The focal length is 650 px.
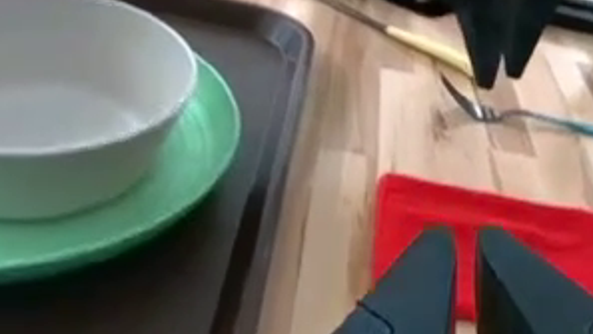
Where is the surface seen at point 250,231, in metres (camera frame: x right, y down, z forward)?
(-0.025, 0.037, 0.387)

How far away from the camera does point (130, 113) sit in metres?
0.43

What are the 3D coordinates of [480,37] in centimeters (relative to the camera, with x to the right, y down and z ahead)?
(11.7, -8.3, 39.9)

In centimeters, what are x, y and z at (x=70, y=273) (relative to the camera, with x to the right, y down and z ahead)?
(-11.1, 5.3, 35.1)

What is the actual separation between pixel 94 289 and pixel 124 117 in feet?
0.42

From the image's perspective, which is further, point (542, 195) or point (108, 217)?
point (542, 195)

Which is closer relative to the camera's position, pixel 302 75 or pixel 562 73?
pixel 302 75

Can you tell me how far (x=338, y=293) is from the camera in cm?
36.5

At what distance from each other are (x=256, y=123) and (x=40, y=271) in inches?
8.10

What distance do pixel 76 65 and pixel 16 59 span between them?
33 millimetres

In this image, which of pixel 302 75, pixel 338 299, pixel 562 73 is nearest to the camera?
pixel 338 299

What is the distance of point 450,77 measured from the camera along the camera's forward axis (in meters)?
0.60

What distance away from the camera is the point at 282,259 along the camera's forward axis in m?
0.38

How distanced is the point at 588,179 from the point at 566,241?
10.0cm

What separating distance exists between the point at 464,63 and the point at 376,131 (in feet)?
0.53

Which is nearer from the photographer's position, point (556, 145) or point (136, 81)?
point (136, 81)

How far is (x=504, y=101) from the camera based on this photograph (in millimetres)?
580

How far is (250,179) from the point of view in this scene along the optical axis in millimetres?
428

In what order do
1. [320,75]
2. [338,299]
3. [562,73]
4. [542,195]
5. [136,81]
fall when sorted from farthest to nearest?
[562,73]
[320,75]
[542,195]
[136,81]
[338,299]

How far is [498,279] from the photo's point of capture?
83mm

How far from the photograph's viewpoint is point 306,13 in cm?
66.7

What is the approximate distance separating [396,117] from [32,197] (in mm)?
287

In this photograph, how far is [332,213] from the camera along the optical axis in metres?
0.42
